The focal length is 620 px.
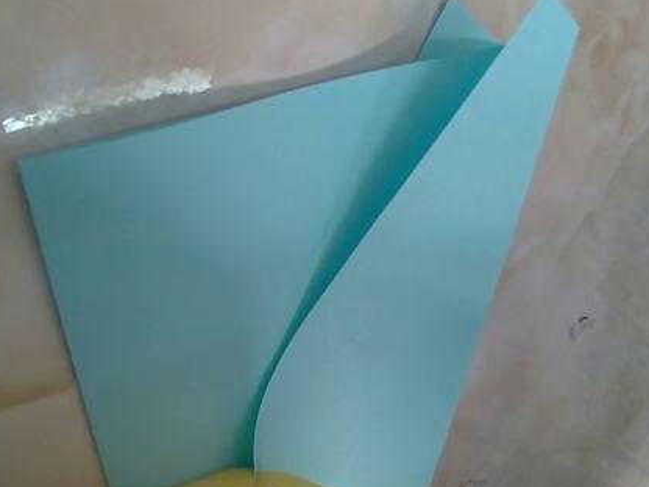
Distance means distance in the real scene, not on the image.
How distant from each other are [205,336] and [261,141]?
27 millimetres

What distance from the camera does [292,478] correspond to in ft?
0.28

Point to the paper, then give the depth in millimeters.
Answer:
(212,317), 81 millimeters

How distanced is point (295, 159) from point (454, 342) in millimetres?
55

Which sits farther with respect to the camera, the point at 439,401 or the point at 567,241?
the point at 567,241

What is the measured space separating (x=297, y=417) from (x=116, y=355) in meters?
0.03

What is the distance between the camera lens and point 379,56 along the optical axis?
3.76 inches

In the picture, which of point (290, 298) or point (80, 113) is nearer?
point (80, 113)

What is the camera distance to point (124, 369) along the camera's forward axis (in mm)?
73

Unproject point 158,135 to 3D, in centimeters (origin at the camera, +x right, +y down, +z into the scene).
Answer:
(-1.9, -1.3, 7.1)

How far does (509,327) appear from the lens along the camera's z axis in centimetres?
14.0

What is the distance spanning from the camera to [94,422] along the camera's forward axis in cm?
7.1

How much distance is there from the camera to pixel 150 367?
0.07 meters

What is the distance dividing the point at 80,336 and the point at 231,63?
0.04 meters

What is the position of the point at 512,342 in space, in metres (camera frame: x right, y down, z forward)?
(0.042, 0.022, 0.142)

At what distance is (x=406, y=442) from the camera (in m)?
0.12

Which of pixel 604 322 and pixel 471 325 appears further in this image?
pixel 604 322

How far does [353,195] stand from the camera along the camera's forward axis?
3.75 inches
